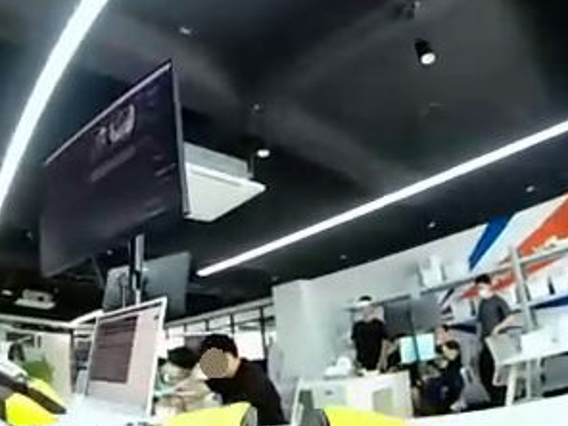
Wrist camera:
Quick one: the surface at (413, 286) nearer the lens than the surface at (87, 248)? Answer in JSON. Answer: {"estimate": false}
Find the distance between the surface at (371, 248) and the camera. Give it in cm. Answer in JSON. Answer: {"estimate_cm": 585}
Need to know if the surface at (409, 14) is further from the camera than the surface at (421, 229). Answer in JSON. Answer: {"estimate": false}
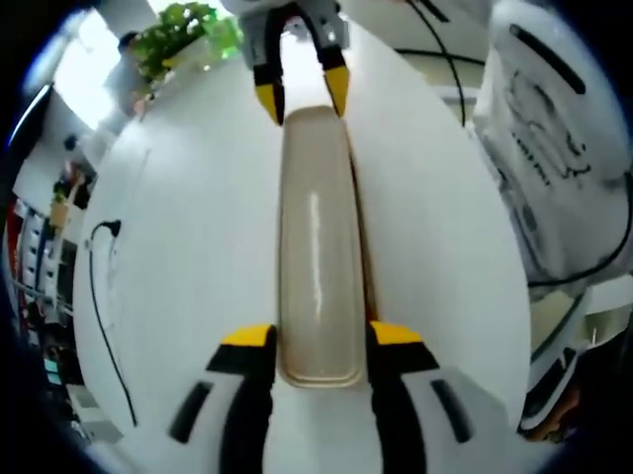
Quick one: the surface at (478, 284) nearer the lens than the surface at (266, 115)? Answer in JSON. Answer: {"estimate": true}
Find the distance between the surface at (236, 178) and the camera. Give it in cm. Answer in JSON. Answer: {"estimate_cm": 22}
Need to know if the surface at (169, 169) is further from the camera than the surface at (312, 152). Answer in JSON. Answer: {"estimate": true}
